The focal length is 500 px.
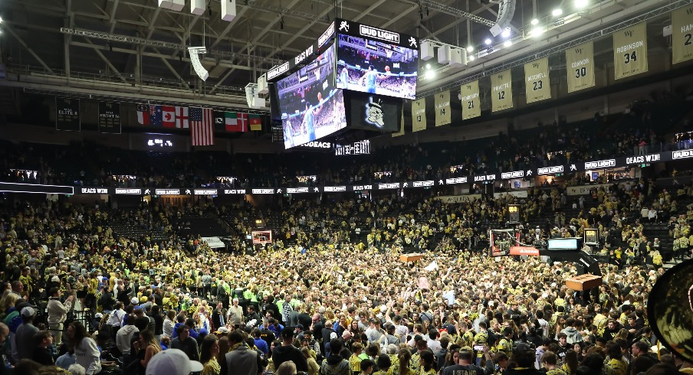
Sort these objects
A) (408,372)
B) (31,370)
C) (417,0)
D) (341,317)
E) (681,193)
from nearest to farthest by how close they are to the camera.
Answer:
(31,370) → (408,372) → (341,317) → (417,0) → (681,193)

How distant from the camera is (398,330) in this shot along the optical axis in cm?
923

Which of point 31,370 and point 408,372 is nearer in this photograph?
point 31,370

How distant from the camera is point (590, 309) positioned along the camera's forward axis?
9844 millimetres

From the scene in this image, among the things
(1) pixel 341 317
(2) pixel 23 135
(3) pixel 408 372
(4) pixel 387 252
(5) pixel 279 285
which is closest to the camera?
(3) pixel 408 372

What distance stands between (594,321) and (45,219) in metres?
26.8

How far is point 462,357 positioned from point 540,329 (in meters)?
4.06

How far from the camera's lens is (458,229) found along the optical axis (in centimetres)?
2991

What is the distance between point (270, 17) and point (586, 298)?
18.2 meters

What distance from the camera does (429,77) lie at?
24109 mm

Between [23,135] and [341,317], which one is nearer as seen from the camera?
[341,317]

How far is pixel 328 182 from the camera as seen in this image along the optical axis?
40469 mm

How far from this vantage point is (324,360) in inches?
235

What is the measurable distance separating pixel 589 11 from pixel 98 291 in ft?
60.4

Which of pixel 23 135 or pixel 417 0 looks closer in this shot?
pixel 417 0

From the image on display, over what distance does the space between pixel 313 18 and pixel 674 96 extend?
21.4 meters

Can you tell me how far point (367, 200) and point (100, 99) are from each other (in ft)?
71.1

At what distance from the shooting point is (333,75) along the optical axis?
14.7 m

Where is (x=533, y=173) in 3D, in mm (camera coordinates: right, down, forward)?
(11250, -851, 29969)

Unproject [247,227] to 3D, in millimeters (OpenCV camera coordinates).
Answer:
(-7293, 2980, 36969)

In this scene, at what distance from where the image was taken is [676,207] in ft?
73.7

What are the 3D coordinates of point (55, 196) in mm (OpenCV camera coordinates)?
(-20465, 620, 35125)

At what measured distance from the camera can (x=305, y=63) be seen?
659 inches
